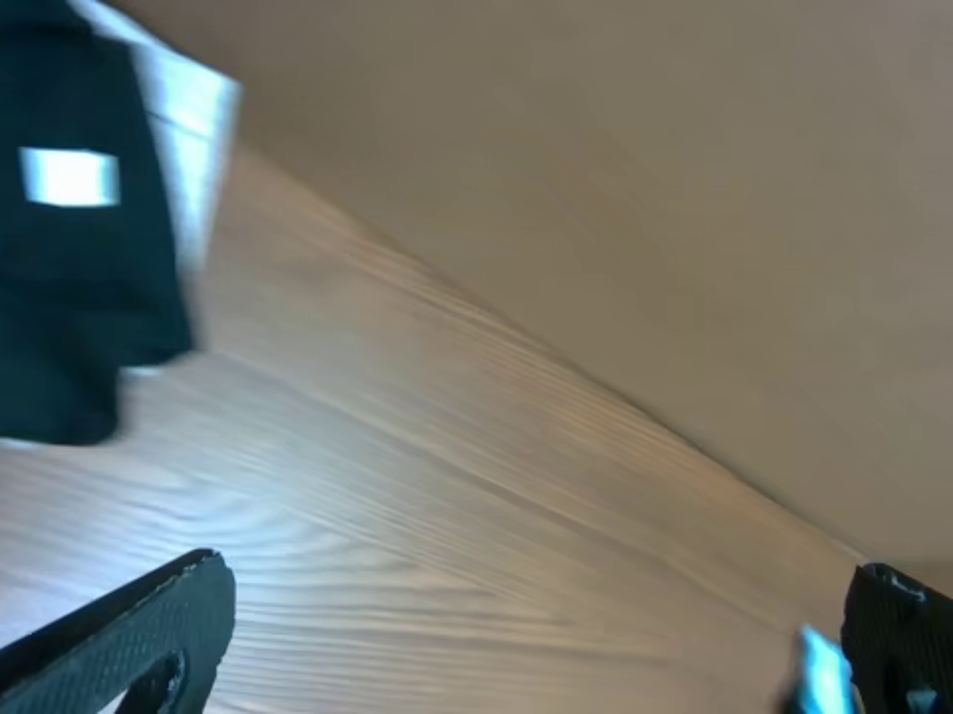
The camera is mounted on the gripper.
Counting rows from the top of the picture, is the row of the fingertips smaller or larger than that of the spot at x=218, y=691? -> The row number is smaller for the fingertips.
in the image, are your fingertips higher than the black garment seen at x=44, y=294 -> No.
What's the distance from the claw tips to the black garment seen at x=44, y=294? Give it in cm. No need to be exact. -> The black garment seen at x=44, y=294 is 35 cm away.
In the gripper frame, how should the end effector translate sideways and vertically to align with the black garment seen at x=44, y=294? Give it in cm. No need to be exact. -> The gripper should go 25 cm to the left and 4 cm down.
